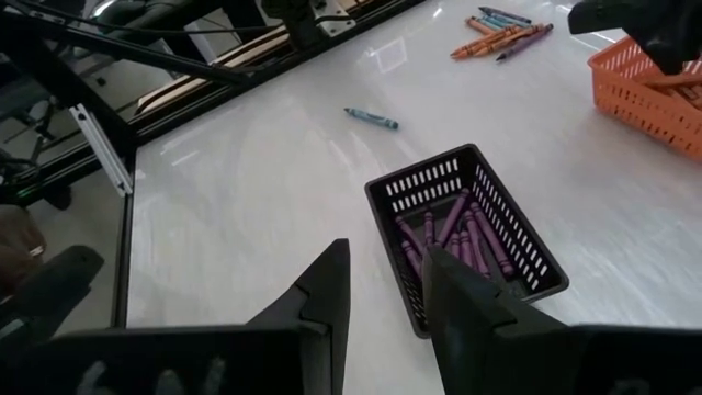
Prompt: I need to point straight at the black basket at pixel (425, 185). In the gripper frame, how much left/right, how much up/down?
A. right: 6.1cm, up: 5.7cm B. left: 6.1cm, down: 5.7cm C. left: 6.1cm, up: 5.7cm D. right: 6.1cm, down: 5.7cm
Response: D.

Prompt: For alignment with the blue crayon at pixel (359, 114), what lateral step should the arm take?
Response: Left: 0.4cm.

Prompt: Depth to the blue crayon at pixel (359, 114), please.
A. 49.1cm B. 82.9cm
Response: A.

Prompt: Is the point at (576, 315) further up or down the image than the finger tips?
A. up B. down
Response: B.

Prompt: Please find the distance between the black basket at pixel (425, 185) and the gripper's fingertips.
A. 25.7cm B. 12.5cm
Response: A.

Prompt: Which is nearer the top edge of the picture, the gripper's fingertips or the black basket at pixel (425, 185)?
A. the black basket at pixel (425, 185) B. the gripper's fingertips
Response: A.

